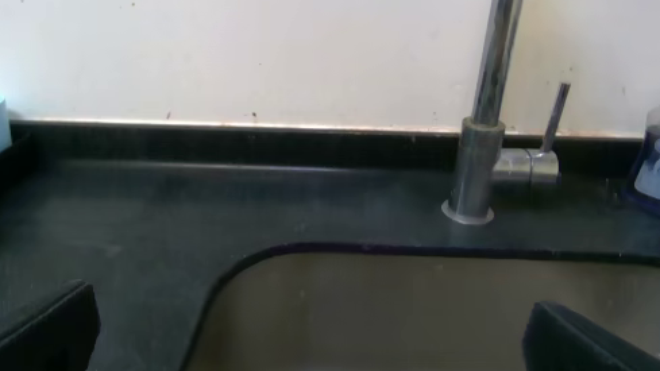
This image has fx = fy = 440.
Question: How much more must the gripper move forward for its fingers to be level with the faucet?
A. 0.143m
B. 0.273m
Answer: B

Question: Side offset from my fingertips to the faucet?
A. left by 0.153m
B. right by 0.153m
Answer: B

